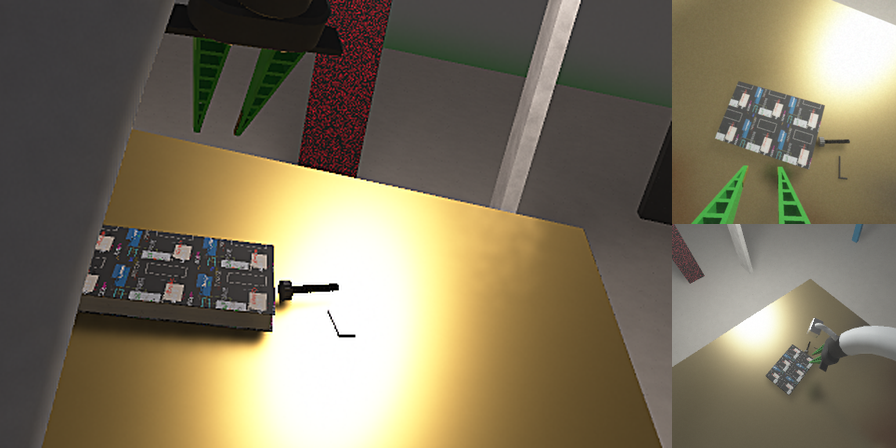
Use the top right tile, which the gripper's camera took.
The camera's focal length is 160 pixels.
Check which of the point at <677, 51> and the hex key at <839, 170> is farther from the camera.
the point at <677, 51>
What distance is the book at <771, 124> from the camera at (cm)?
31.6 centimeters
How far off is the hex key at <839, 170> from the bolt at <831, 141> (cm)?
5.4 centimeters
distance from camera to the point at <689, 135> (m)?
0.325 meters
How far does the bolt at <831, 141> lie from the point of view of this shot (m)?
0.315 meters
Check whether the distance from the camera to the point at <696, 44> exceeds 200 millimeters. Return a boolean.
true
